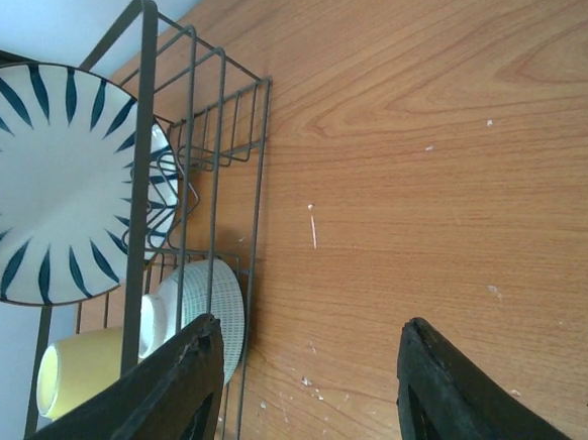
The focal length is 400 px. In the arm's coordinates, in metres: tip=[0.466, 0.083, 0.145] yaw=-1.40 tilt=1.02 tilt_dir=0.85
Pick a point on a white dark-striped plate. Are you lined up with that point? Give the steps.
White dark-striped plate: pixel (59, 122)
Going straight down, the gripper lands at: (517, 310)
Gap right in the picture ≈ -0.316 m
Gap up in the picture ≈ 0.158 m
Picture right, in the arm's axes = (cos(yaw), sin(yaw)) = (cos(-1.40), sin(-1.40)) = (0.170, -0.985)
Picture up, in the arm's axes = (-sin(yaw), cos(yaw)) = (0.985, 0.170)
Move = gap right × picture right + gap up × picture up = -0.316 × (0.170, -0.985) + 0.158 × (0.985, 0.170) = (0.102, 0.338) m
Goal = tip + move = (0.466, 0.083) + (0.102, 0.338) = (0.568, 0.421) m
Distance to move = √(0.102² + 0.338²) = 0.353 m
Lined up (within 0.02 m)? 0.353 ≥ 0.02, so no
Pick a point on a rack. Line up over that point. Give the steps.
Rack: pixel (231, 96)
Going straight down, the gripper lands at: (517, 310)
Gap right in the picture ≈ -0.240 m
Gap up in the picture ≈ 0.201 m
Picture right, in the arm's axes = (cos(yaw), sin(yaw)) = (cos(-1.40), sin(-1.40)) = (0.170, -0.985)
Picture up, in the arm's axes = (-sin(yaw), cos(yaw)) = (0.985, 0.170)
Move = gap right × picture right + gap up × picture up = -0.240 × (0.170, -0.985) + 0.201 × (0.985, 0.170) = (0.157, 0.271) m
Goal = tip + move = (0.466, 0.083) + (0.157, 0.271) = (0.623, 0.354) m
Distance to move = √(0.157² + 0.271²) = 0.313 m
Already lined up (within 0.02 m)? 0.313 ≥ 0.02, so no
